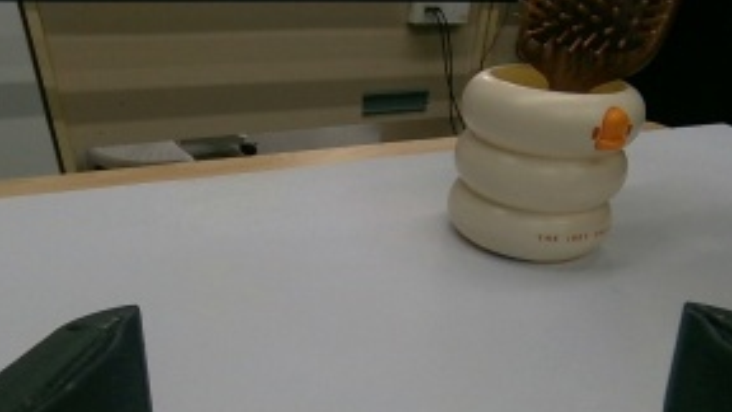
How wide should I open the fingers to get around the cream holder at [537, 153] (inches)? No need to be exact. 4 inches
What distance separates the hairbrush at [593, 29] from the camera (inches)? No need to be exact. 12 inches
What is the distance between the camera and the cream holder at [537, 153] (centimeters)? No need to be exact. 30 centimeters
